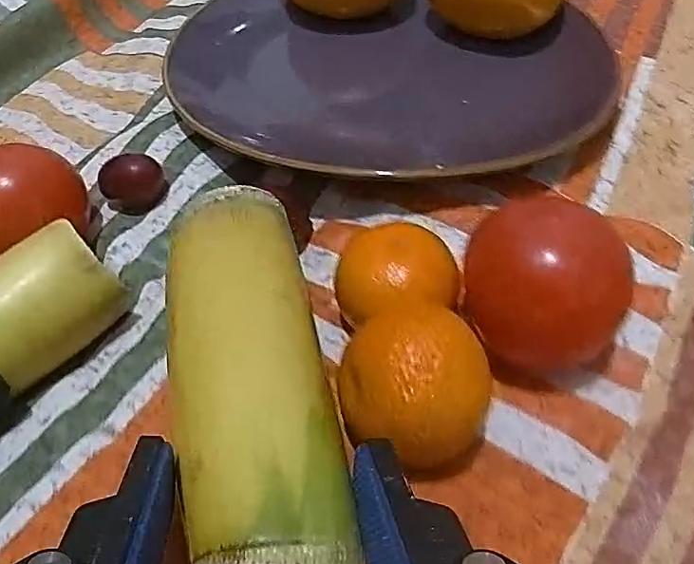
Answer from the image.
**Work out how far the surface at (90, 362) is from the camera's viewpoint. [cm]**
Around 15.5 centimeters

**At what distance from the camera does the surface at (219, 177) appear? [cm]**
Around 20.2 centimeters

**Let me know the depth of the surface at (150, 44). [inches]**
Around 10.6 inches

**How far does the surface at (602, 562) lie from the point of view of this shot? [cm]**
Around 12.9 centimeters

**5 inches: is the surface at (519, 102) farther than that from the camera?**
Yep

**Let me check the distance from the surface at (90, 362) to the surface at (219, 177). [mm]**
Around 81 millimeters

